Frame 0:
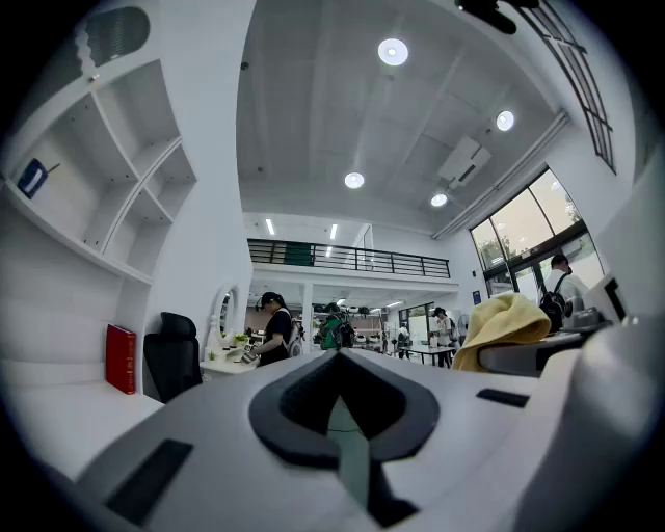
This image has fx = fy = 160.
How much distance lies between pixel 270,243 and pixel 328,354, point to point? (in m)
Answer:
Looks like 5.0 m.
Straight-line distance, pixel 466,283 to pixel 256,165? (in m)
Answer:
approx 7.9 m
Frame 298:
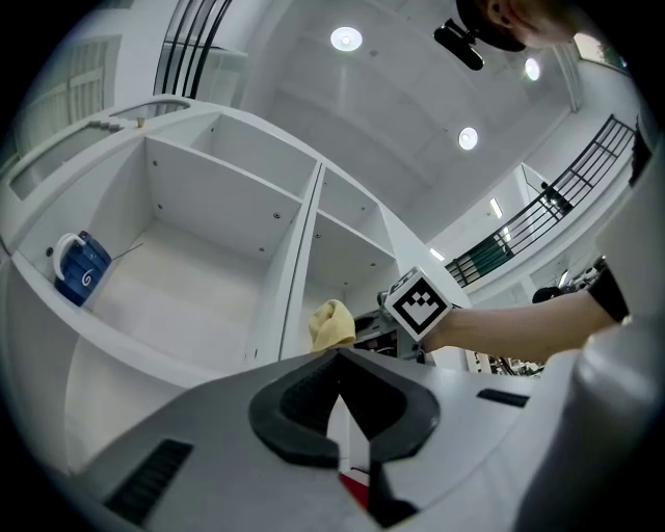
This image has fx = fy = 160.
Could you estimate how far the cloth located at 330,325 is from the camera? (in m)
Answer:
About 0.2 m from the camera.
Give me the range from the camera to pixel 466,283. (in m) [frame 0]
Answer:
Somewhere near 4.6 m.
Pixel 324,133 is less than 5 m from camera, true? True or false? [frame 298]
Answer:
true
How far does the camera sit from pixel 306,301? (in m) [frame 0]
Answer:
I'd say 4.1 m.
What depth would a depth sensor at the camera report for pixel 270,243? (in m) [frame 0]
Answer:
It's 4.6 m away.
